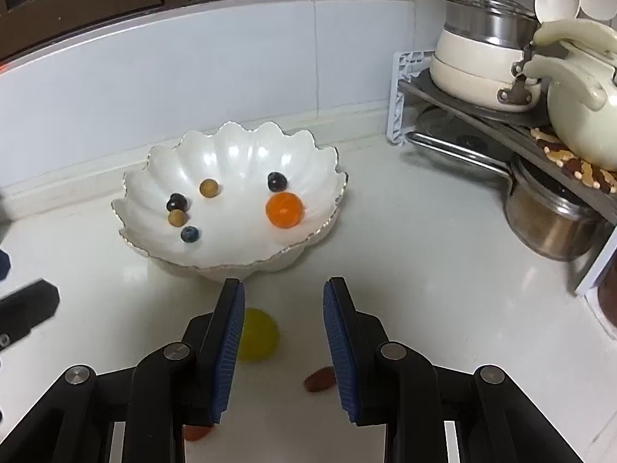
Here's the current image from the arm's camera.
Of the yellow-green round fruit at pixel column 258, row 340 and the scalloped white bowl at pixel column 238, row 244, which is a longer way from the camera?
scalloped white bowl

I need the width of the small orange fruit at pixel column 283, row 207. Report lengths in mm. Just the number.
45

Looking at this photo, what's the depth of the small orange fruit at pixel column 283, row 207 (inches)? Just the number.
15.7

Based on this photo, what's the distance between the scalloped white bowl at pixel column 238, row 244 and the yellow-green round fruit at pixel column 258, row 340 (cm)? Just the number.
15.1

